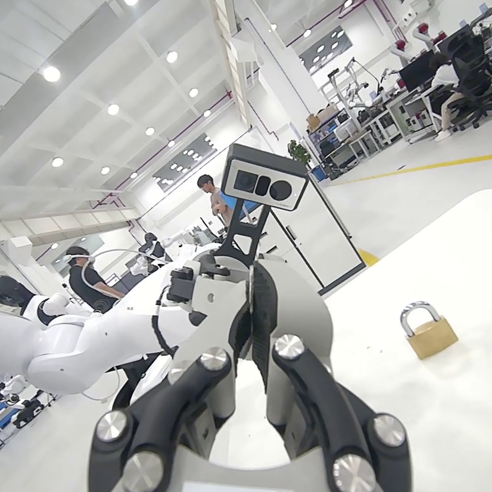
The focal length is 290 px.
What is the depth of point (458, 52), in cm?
326.8
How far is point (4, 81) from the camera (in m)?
2.95
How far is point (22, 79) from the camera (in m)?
3.08
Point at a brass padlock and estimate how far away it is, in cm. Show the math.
Location: (433, 337)
Edge pixels: (407, 339), (442, 317)
Size in the image = √((442 − 407)² + (339 − 317)²) = 41 px
Physical size ≈ 4.2 cm
Depth = focal length × physical size ÷ size in the image = 290 × 4.2 ÷ 41 = 29.7 cm
